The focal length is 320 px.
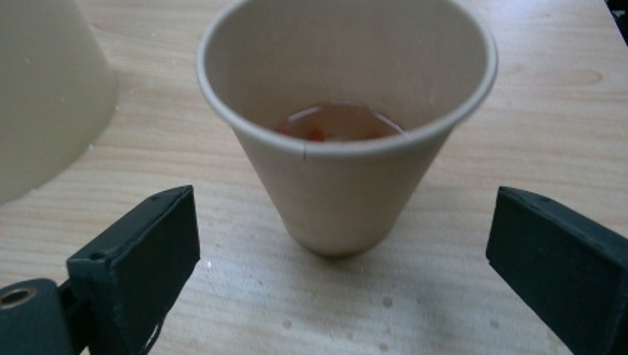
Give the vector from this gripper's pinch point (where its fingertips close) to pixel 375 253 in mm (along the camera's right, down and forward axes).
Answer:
(18, 26, 24)

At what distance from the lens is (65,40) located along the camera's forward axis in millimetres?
158

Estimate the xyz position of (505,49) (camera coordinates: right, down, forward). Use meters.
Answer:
(0.125, -0.083, 0.207)

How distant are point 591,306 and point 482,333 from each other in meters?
0.066

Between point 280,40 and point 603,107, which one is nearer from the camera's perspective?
point 280,40

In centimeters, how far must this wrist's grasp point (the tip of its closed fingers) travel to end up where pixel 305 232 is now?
1.9

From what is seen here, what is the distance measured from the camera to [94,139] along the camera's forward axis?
0.594ft

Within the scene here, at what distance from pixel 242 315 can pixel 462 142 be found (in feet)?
0.440

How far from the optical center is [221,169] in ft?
0.542

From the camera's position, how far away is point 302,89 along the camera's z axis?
12.9 centimetres

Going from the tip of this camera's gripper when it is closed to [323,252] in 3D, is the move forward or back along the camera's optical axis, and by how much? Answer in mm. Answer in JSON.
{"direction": "forward", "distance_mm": 20}

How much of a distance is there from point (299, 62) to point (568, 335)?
0.110 m

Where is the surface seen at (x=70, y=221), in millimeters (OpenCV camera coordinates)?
(-117, 21, 153)

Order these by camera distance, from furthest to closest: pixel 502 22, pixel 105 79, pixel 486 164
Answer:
1. pixel 502 22
2. pixel 105 79
3. pixel 486 164

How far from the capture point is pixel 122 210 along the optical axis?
0.155 meters

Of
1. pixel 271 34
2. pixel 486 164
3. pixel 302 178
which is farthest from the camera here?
pixel 486 164

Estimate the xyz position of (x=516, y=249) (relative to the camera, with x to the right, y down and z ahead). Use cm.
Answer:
(5.0, 1.8, 7.9)

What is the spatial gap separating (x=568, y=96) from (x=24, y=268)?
28.8 centimetres

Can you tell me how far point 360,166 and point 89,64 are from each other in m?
0.179

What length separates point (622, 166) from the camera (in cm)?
15.3

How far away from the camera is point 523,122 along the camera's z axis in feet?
0.565

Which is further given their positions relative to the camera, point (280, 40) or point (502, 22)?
point (502, 22)

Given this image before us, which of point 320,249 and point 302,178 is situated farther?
point 320,249

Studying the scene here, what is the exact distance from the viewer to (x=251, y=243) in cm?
14.2

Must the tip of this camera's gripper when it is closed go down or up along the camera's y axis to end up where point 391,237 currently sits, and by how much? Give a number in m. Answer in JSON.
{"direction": "down", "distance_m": 0.020}

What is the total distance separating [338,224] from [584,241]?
5.9cm

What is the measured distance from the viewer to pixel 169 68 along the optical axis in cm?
21.4
